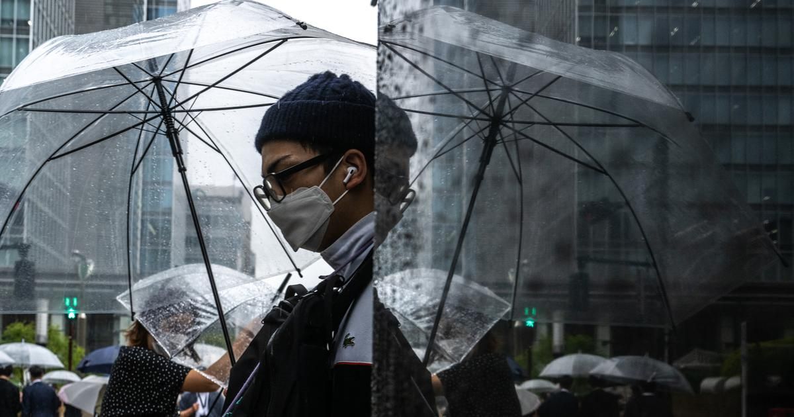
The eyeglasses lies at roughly 1.79 m from the camera.
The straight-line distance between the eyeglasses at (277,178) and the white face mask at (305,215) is 0.08 m.
